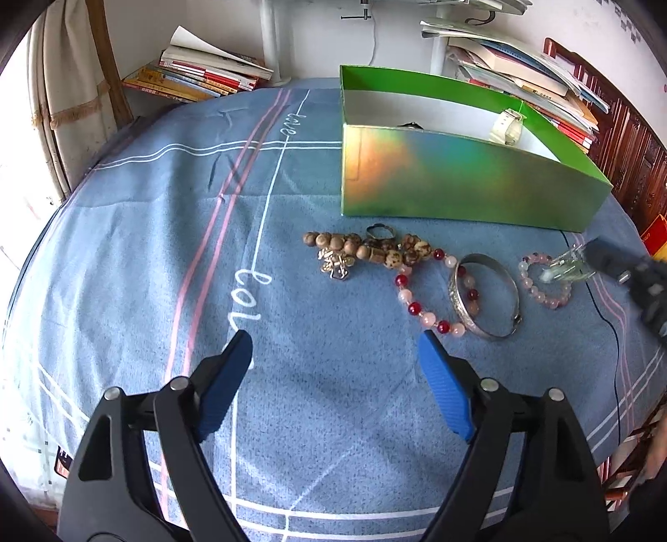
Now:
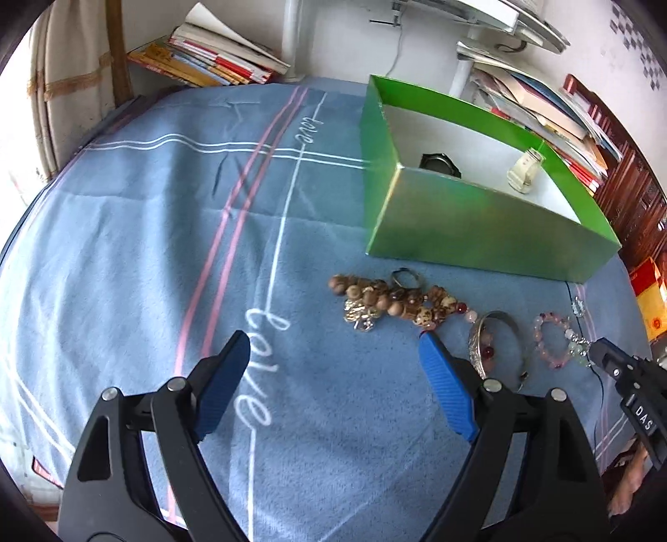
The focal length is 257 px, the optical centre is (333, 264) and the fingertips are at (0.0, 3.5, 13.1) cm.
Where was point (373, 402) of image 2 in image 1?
[350, 344]
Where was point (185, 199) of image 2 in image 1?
[184, 194]
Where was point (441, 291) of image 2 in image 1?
[414, 237]
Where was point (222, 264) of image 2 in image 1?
[216, 238]
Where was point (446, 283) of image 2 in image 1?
[423, 234]
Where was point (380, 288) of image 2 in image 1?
[352, 239]
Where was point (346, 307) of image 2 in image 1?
[319, 257]
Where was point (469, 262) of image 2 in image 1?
[448, 214]
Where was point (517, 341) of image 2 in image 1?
[505, 285]
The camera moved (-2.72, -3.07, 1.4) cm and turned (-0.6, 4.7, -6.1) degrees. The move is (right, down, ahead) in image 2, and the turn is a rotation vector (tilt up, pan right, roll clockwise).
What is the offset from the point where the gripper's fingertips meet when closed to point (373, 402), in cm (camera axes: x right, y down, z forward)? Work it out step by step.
Same point in image 1: (350, 344)
Lens distortion: too large to triangulate
Estimated depth ≈ 12.0 cm
Right of the camera ≈ 2.1 cm
Down from the camera ≈ 7.2 cm
Offset = (right, down, depth) − fingertips = (2.1, 7.2, 12.0) − (0.0, 3.5, 13.1) = (2.1, 3.7, -1.1) cm
If I closed now, would that point be between the fingertips? no
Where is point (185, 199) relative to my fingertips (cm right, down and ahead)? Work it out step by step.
Same point in image 1: (184, 194)
Lens distortion: too large to triangulate
Estimated depth ≈ 18.2 cm
Right of the camera ≈ -12.2 cm
Down from the camera ≈ -5.4 cm
Offset = (right, down, depth) − fingertips = (-12.2, -5.4, 18.2) − (0.0, 3.5, 13.1) = (-12.2, -8.9, 5.1) cm
If I closed now, would that point be between the fingertips? no
